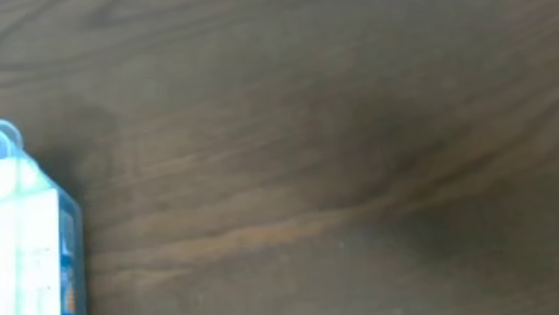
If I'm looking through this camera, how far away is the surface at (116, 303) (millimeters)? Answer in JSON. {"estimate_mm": 396}
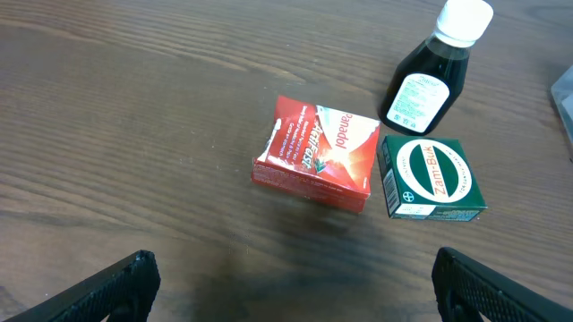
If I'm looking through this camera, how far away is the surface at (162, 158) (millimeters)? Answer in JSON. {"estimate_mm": 234}
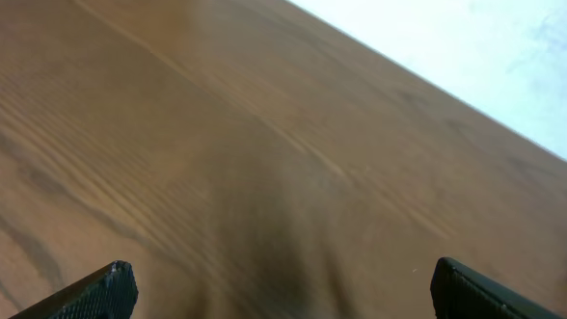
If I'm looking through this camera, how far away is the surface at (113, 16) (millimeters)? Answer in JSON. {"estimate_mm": 413}
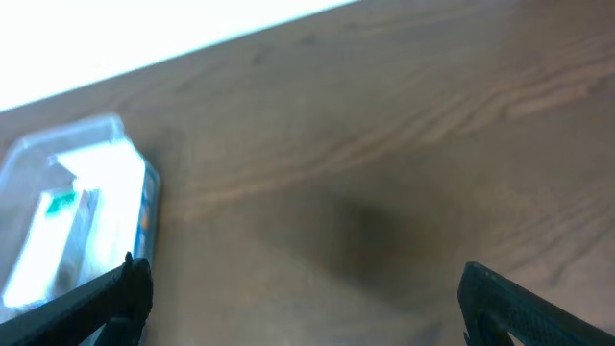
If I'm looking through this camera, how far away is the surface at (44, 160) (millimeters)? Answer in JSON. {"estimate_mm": 365}
